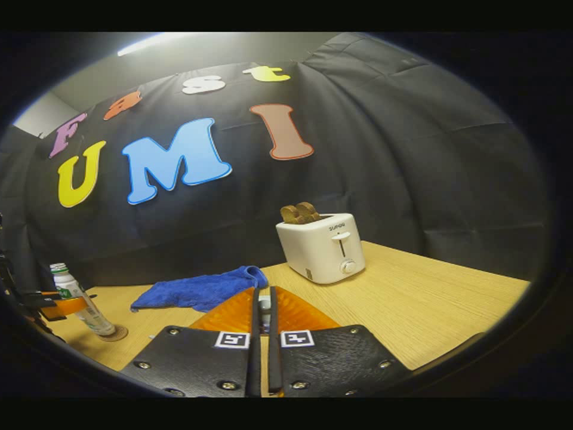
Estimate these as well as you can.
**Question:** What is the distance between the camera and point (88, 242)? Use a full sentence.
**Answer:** Point (88, 242) has a depth from the camera of 18.2 inches.

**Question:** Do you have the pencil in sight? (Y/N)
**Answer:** N

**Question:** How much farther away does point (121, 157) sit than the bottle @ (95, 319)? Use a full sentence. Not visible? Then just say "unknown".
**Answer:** Depth-wise, point (121, 157) exceeds the bottle @ (95, 319) by 11.9 inches.

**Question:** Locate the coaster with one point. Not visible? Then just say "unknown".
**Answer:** (115, 336)

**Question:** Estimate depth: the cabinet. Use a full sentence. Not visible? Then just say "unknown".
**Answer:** unknown

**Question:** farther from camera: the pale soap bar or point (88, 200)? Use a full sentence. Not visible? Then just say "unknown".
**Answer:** unknown

